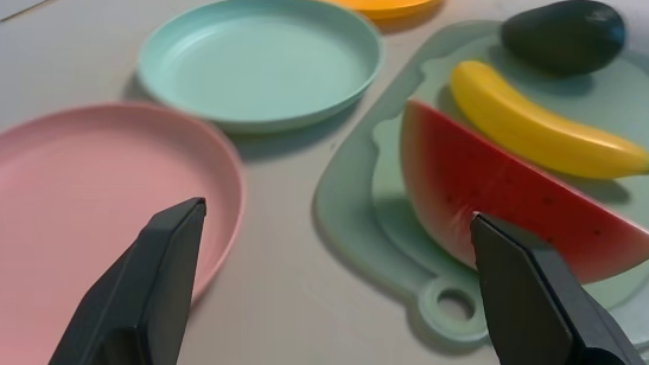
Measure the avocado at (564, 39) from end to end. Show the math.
Real size ≈ 5.9 cm
Opposite edges: (557, 2), (571, 74)
Size in the image = √((571 - 557)² + (74 - 2)²) = 73 px
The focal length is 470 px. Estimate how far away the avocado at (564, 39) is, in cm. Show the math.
Depth = focal length · real size / size in the image = 470 · 5.9 / 73 = 38.0 cm
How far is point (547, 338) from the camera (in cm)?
8.7
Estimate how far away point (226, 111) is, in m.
0.36
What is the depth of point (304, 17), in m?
0.45
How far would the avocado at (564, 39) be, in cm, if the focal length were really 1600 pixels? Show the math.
Depth = focal length · real size / size in the image = 1600 · 5.9 / 73 = 129.3 cm
